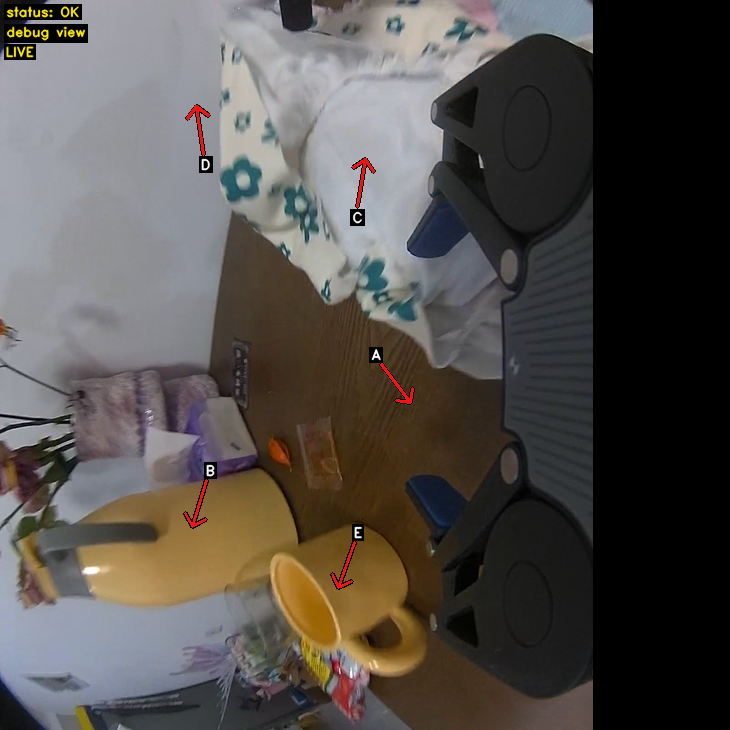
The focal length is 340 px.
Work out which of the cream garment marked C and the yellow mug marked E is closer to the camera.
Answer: cream garment
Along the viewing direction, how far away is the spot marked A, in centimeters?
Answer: 22.1
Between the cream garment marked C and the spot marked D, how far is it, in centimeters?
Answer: 38.6
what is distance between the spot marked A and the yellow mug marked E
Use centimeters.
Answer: 14.2
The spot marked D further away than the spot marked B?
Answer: Yes.
